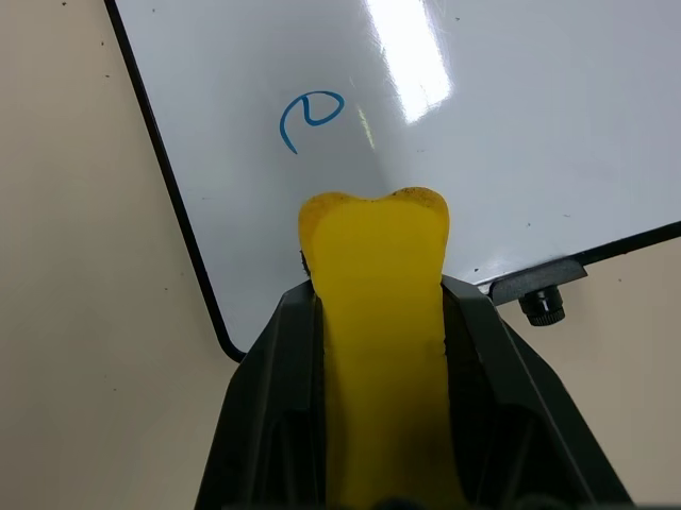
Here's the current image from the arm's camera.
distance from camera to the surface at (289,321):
7.6 cm.
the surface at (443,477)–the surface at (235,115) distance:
14.8 cm.
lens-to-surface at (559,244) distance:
15.6 cm.
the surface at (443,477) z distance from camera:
7.2 cm.
